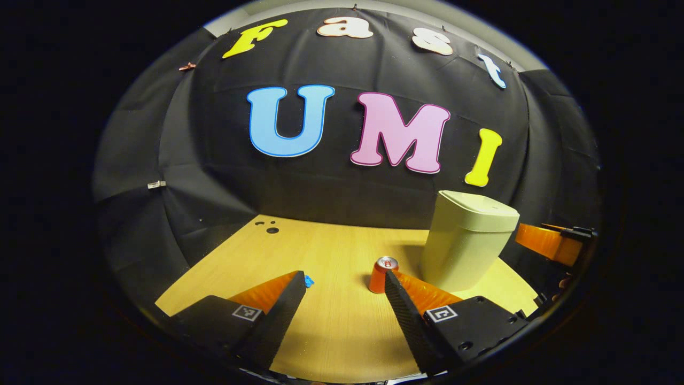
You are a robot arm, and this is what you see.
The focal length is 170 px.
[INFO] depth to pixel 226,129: 21.3 inches
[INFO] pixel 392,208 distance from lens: 26.5 inches
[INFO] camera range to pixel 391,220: 27.4 inches
